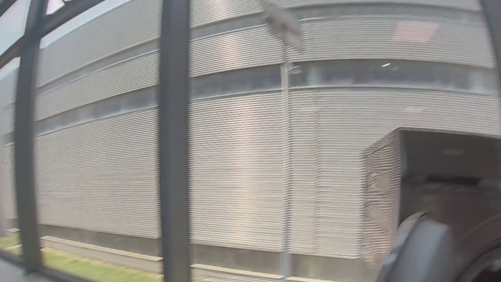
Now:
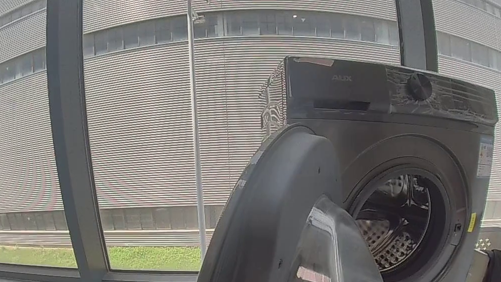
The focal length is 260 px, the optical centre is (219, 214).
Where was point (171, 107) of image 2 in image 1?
[263, 153]
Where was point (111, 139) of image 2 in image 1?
[204, 178]
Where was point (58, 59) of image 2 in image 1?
[167, 102]
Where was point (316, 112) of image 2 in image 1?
[429, 187]
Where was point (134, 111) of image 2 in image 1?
[232, 156]
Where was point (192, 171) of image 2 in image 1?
[278, 217]
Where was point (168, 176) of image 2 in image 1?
[260, 223]
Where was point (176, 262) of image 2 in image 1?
out of view
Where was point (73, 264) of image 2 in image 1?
out of view
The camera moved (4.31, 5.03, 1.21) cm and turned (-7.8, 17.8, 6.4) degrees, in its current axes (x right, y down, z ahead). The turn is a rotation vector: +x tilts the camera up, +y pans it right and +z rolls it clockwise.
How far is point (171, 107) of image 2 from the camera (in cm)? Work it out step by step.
Same point in image 1: (263, 153)
Lens distortion: small
With the camera's turn undone = (263, 153) rotated by (7.8, -17.8, -6.4) degrees = (172, 114)
Disparity in y = 114 - 107 = 7 px, too small to triangulate
Depth ≈ 104.3 cm
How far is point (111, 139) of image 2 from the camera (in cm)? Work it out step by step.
Same point in image 1: (204, 178)
Lens distortion: too large to triangulate
Depth ≈ 109.8 cm
